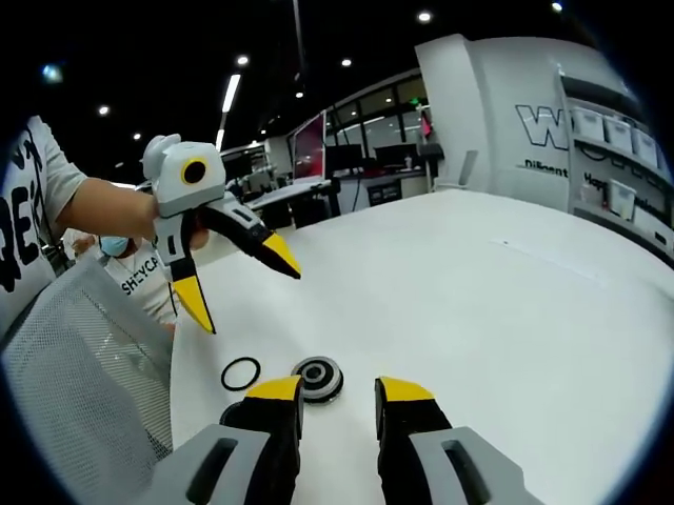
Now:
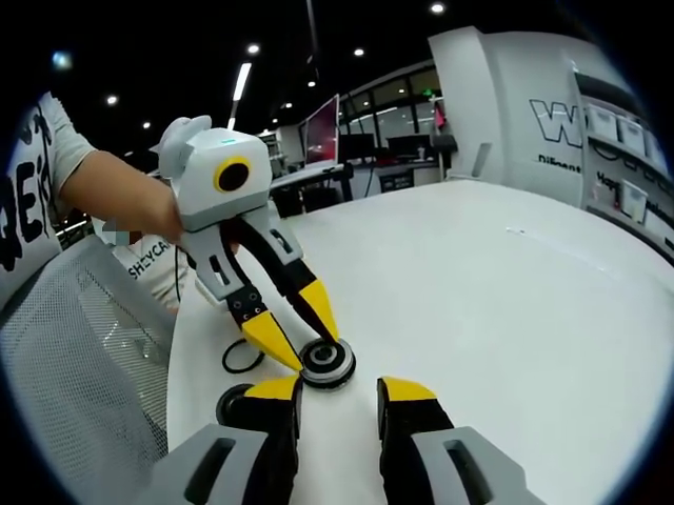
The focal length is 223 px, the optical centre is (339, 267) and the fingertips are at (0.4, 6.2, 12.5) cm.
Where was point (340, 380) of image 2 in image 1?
[330, 395]
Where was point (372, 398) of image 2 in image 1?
[361, 410]
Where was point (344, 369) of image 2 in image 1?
[333, 385]
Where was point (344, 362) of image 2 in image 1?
[333, 379]
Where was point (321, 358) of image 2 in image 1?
[312, 376]
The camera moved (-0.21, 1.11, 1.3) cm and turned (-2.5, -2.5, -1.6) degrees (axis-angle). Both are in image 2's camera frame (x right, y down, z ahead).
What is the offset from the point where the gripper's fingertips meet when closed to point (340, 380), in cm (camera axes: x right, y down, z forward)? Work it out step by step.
Same point in image 1: (330, 395)
Lens distortion: too large to triangulate
Depth ≈ 13.6 cm
Right of the camera ≈ 0.1 cm
Down from the camera ≈ 7.6 cm
Offset = (right, down, depth) - fingertips = (0.1, 7.6, 13.6) - (0.4, 6.2, 12.5) = (-0.3, 1.4, 1.1) cm
Would the fingertips close on that exact spot? maybe
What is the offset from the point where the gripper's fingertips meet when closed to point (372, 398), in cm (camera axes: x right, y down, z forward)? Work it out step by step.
Same point in image 1: (361, 410)
Lens distortion: too large to triangulate
Depth ≈ 13.3 cm
Right of the camera ≈ 2.2 cm
Down from the camera ≈ 8.9 cm
Offset = (right, down, depth) - fingertips = (2.2, 8.9, 13.3) - (0.4, 6.2, 12.5) = (1.8, 2.7, 0.8) cm
Would the fingertips close on that exact spot? no
